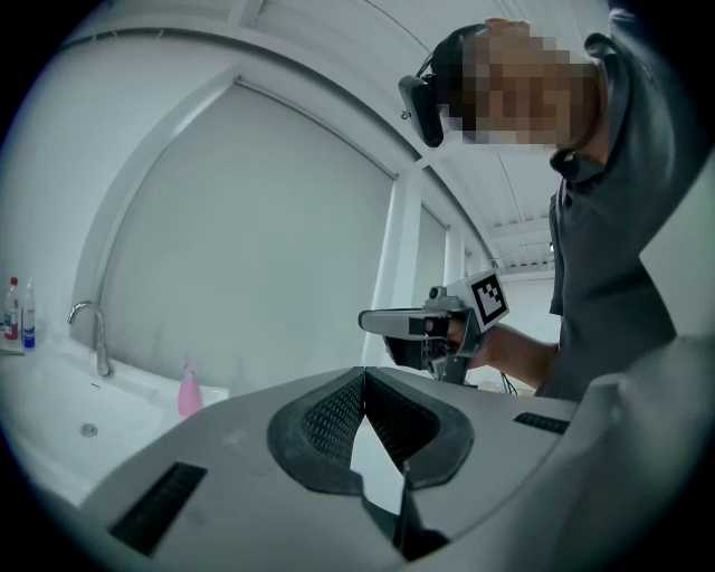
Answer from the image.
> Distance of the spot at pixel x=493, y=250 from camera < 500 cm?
yes
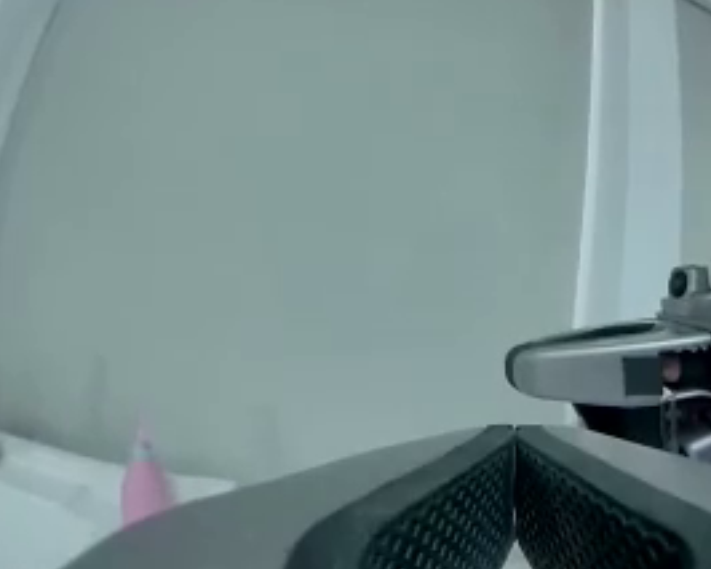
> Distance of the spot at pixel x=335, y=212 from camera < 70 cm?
no
